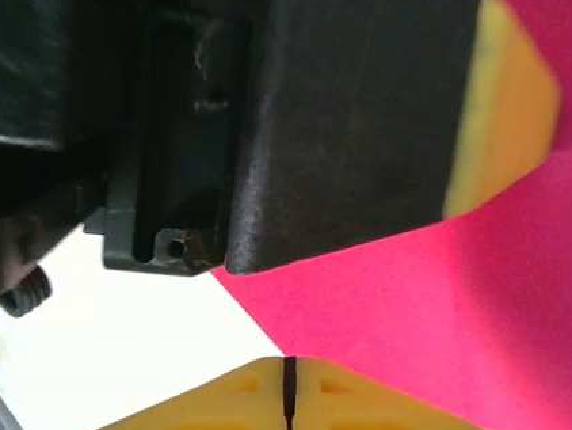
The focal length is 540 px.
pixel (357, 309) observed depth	147 millimeters
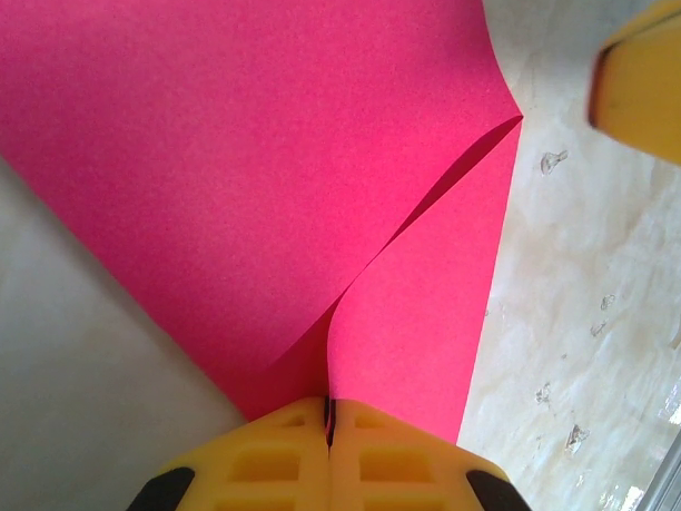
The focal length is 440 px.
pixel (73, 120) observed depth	59 millimeters
